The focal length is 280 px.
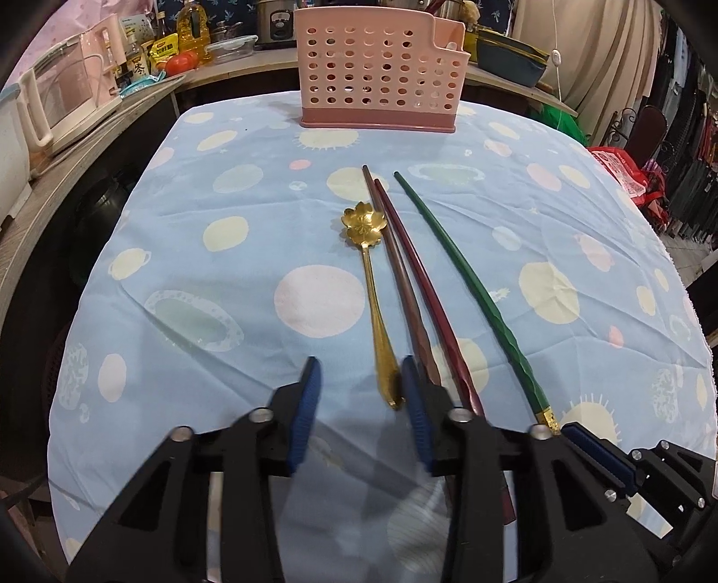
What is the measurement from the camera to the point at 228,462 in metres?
0.06

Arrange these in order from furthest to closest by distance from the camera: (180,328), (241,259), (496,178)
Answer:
(496,178) → (241,259) → (180,328)

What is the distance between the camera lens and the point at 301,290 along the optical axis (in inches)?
5.96

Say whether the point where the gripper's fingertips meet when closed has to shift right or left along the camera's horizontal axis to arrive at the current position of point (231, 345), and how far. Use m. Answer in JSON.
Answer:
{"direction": "left", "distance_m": 0.066}

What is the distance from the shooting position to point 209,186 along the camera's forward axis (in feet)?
0.68

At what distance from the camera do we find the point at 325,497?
0.09 m

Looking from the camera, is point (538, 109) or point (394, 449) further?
point (538, 109)

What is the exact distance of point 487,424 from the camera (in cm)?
7.1

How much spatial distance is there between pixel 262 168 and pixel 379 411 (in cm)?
21.7

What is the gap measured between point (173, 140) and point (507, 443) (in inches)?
17.65

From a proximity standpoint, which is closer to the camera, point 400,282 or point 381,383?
point 381,383

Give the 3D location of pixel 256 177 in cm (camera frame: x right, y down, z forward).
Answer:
(-9.0, -9.8, 21.3)

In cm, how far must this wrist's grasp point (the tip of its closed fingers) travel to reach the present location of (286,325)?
4.2

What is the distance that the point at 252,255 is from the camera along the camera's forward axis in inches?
6.45

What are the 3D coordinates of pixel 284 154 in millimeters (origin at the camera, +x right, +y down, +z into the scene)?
(-72, -130, 235)

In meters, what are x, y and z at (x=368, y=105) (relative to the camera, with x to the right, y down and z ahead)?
(0.010, -0.204, 0.255)

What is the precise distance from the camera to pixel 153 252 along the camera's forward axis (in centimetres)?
16.4

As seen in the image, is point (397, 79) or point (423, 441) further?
point (397, 79)

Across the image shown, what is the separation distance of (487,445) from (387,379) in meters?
0.07

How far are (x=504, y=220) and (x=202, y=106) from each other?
0.49 m

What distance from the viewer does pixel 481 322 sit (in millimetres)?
144

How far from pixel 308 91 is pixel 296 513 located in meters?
0.35

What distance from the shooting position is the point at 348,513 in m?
0.09

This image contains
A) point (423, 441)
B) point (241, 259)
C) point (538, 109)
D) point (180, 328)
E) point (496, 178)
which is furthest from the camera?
point (538, 109)

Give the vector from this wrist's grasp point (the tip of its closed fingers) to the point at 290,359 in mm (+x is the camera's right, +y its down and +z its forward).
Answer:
(-34, -1, -2)

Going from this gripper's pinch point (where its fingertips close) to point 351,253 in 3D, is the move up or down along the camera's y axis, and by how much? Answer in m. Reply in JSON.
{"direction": "up", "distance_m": 0.058}

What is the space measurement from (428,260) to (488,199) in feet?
0.32
